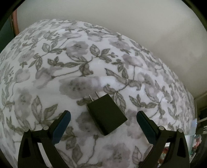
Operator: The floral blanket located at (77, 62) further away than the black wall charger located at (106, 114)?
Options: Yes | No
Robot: Yes
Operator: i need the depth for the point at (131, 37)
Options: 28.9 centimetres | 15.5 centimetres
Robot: 28.9 centimetres
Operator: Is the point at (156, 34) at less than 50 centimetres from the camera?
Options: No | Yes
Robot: Yes
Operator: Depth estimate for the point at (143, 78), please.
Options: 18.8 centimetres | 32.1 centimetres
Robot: 18.8 centimetres
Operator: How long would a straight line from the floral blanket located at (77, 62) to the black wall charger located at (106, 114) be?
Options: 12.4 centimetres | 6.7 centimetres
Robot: 12.4 centimetres
